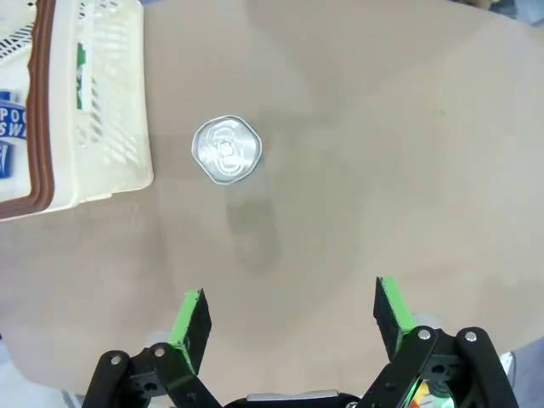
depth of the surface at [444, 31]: 13.3 in
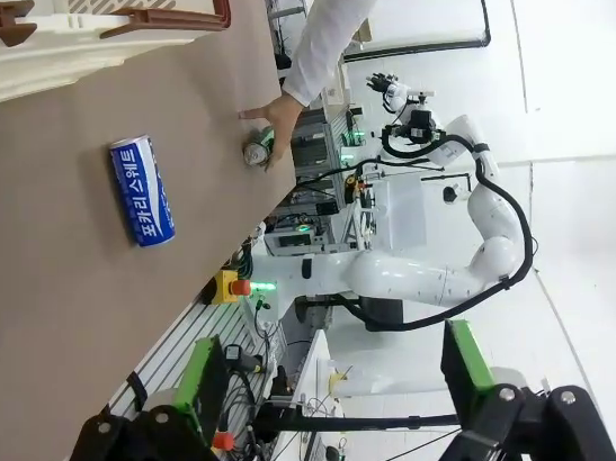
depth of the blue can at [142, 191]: 17.9 in
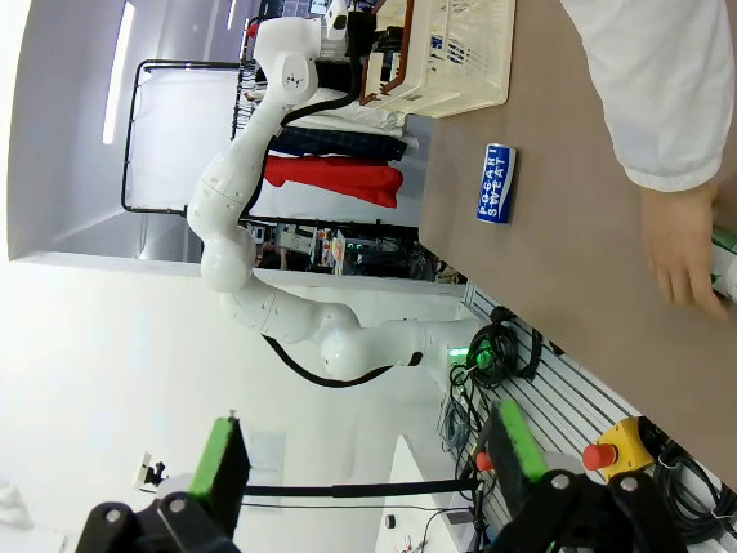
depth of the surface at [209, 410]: 76.1 in
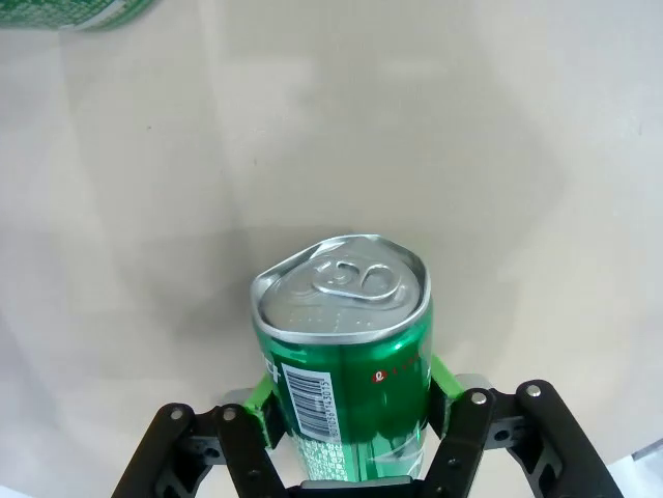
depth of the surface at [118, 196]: 4.5 in
